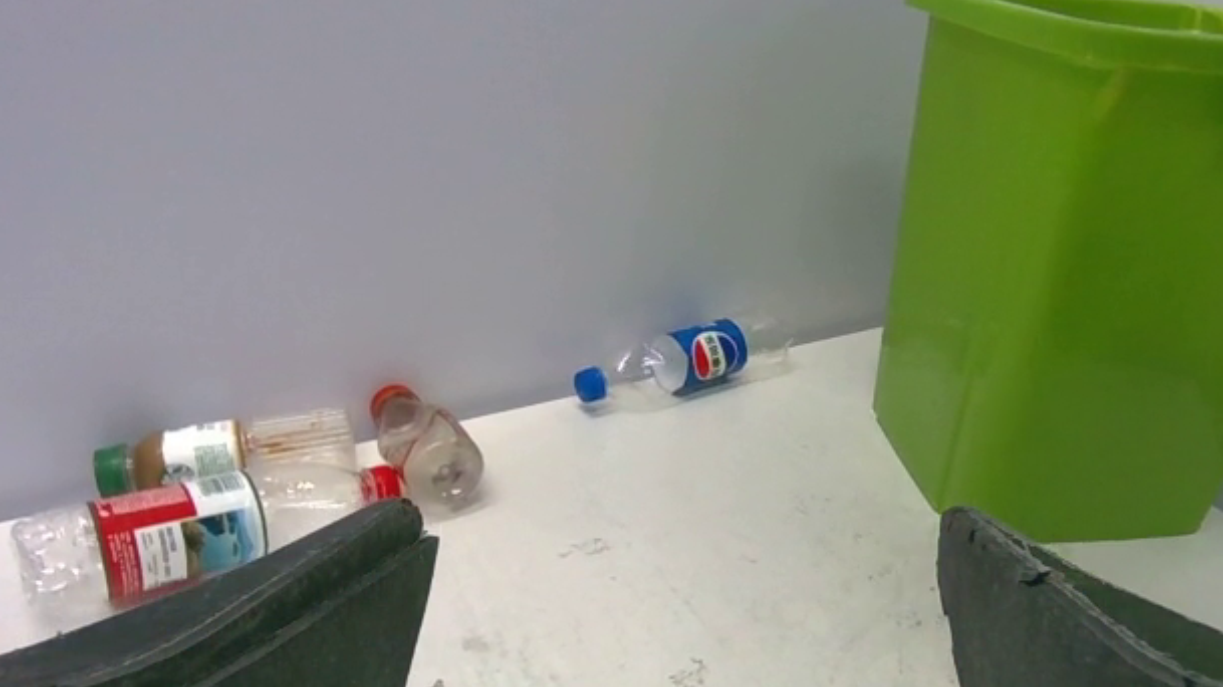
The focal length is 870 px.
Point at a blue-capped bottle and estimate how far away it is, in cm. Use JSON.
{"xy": [697, 358], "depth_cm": 82.0}
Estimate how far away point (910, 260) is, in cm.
74.1
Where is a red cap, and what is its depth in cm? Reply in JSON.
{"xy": [390, 390], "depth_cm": 72.8}
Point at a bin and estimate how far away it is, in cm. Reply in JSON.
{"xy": [1165, 143], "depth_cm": 51.2}
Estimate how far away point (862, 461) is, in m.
0.77
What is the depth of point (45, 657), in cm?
8.0
